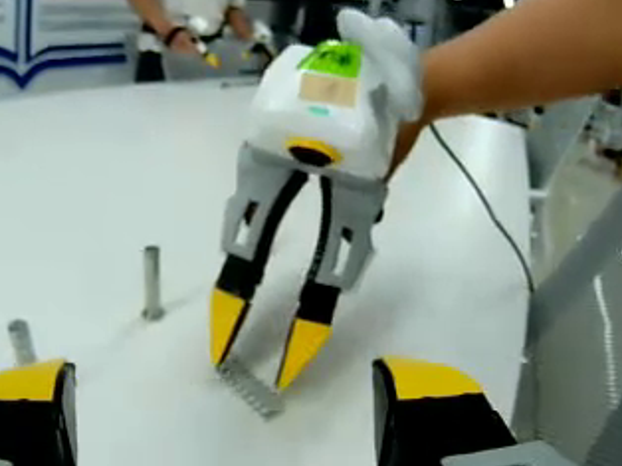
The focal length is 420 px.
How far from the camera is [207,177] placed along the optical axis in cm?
55.8

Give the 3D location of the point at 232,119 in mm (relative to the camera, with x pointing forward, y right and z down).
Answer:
(890, -170, -249)

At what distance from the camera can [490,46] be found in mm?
247

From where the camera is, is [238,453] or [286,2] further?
[286,2]

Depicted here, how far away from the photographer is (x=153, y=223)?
1.368 feet

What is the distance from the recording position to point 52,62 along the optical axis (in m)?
1.91

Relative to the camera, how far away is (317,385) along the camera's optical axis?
264 mm

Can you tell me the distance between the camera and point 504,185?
741mm

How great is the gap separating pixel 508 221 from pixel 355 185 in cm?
43.5

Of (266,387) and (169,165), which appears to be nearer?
(266,387)

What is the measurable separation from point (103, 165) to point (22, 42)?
191.0 centimetres

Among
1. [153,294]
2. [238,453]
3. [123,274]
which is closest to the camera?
[238,453]

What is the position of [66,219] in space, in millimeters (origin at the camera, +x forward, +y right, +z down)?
(386, -254, -8)

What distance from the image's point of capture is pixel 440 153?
2.882ft

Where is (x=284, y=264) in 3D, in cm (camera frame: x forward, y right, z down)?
(39.2, -2.4, 3.0)

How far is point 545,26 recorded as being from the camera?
0.726 ft

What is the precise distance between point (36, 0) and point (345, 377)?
2413mm

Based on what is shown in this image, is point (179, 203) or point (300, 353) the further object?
point (179, 203)

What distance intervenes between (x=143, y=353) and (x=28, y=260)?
15.6 centimetres

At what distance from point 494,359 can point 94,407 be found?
0.29 m

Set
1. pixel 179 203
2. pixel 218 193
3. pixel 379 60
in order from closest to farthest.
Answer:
pixel 379 60, pixel 179 203, pixel 218 193

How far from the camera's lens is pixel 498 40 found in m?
0.24

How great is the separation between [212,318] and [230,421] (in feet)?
0.21
